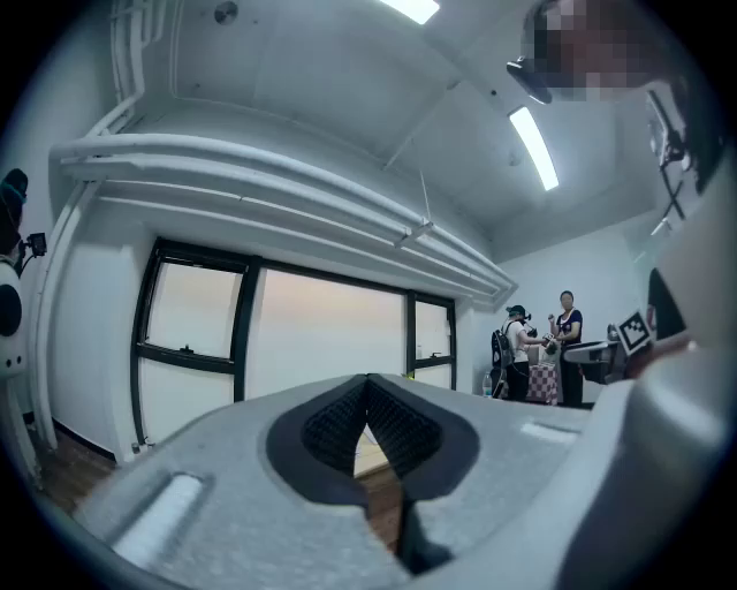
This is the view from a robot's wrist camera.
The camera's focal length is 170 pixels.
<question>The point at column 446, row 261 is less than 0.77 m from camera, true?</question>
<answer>No</answer>
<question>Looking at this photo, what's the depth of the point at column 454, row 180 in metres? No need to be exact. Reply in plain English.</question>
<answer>Depth: 1.9 m.</answer>
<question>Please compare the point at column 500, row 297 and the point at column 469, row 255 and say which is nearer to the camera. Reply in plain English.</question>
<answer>The point at column 469, row 255, I think.</answer>
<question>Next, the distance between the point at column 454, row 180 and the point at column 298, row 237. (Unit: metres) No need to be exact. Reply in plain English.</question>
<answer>Somewhere around 2.1 m.</answer>
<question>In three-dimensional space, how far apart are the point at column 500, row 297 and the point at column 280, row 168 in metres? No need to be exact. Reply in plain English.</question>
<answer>Approximately 3.5 m.</answer>
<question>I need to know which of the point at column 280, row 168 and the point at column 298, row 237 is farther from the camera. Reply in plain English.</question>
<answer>That would be the point at column 298, row 237.</answer>
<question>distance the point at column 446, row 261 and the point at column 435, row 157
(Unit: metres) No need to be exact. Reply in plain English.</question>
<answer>Straight line: 1.3 m.</answer>
